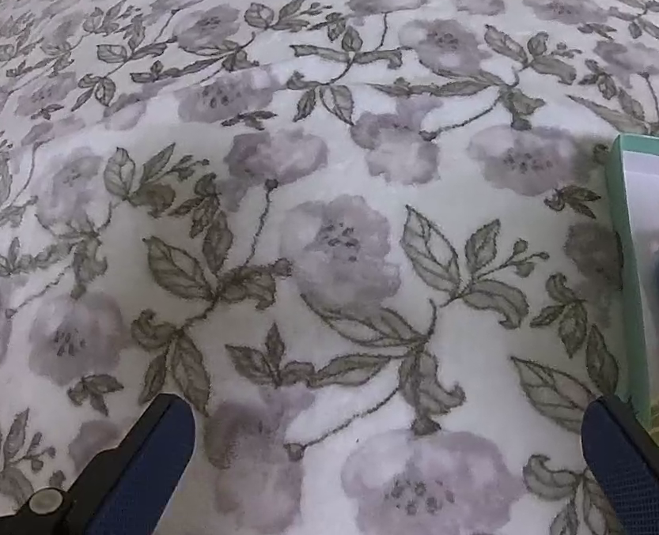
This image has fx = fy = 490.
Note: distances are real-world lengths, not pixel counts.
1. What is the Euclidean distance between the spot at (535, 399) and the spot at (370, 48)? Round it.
0.27 m
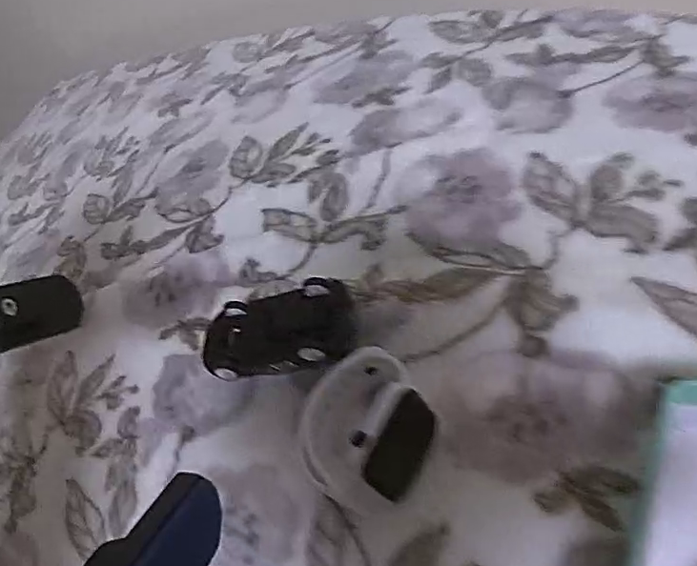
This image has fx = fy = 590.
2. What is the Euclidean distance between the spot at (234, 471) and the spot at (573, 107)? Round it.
0.25 m
